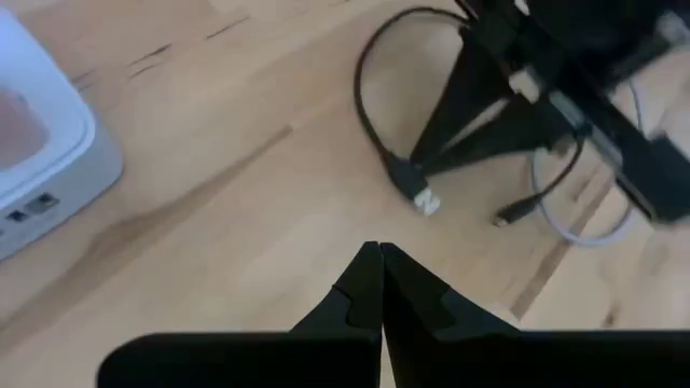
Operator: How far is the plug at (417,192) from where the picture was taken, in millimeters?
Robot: 213
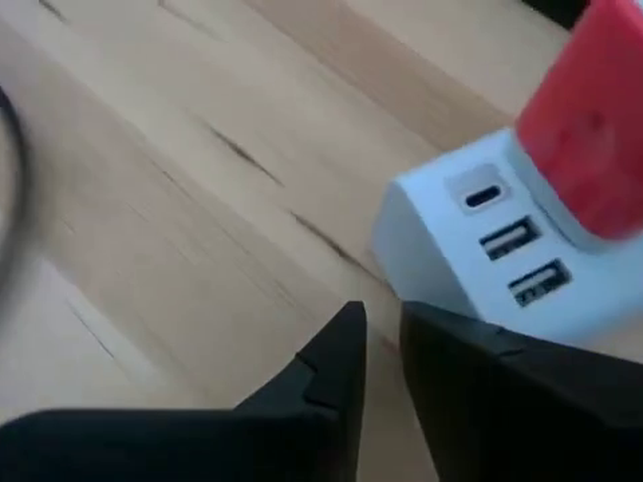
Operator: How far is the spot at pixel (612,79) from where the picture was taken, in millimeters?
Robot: 68
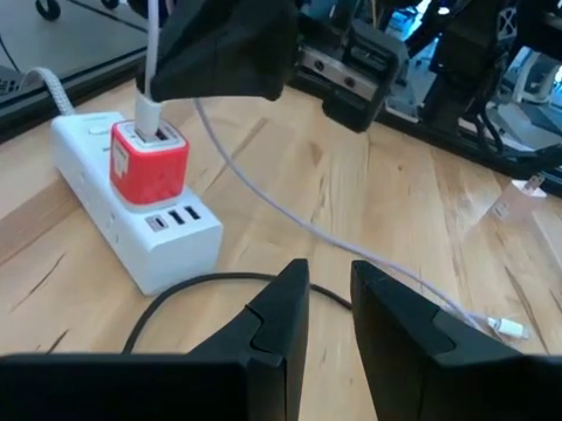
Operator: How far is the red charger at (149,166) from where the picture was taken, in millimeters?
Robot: 194
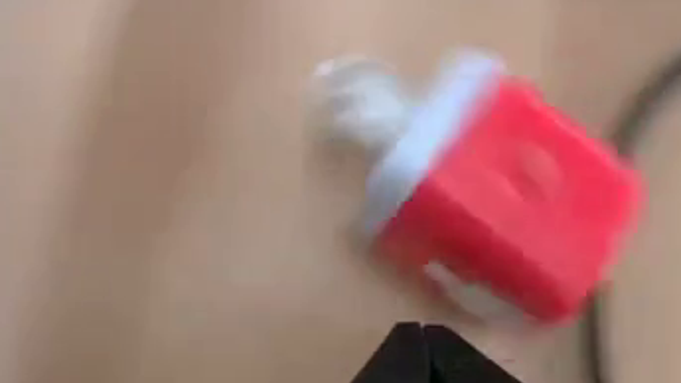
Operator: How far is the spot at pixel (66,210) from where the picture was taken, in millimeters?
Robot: 113
